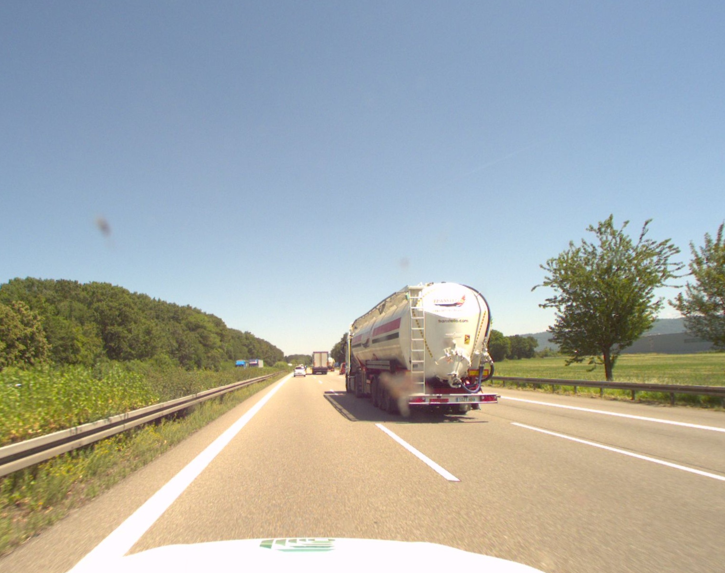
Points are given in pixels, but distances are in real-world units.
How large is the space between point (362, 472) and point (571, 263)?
28385 millimetres

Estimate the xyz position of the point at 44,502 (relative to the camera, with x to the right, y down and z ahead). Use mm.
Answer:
(-3551, 2344, 4412)

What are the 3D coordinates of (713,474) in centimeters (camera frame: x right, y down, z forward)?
(461, 253, 670)

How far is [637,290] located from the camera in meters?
29.1

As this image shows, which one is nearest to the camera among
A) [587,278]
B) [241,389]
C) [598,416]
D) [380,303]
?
[598,416]

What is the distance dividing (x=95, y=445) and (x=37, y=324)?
70817mm

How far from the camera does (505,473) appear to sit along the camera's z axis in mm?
6462

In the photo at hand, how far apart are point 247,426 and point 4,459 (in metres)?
7.11

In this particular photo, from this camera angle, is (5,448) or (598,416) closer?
(5,448)

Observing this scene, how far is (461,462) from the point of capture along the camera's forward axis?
715 cm

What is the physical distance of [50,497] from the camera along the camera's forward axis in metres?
4.48

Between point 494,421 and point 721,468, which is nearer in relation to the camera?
point 721,468

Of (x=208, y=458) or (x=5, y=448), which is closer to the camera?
(x=5, y=448)

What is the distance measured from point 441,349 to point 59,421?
855cm

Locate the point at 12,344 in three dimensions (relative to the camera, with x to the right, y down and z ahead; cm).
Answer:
(-4578, 700, 5404)

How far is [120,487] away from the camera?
516cm

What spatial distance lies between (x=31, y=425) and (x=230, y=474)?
2.61 m

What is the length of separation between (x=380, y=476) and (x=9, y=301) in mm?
77351

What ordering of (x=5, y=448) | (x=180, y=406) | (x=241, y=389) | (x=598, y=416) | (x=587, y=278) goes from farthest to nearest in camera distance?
(x=587, y=278) > (x=241, y=389) > (x=598, y=416) > (x=180, y=406) > (x=5, y=448)

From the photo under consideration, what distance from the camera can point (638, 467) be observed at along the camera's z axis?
707cm

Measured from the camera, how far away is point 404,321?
12.4 meters

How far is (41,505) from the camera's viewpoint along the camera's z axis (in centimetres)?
430

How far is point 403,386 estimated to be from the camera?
518 inches
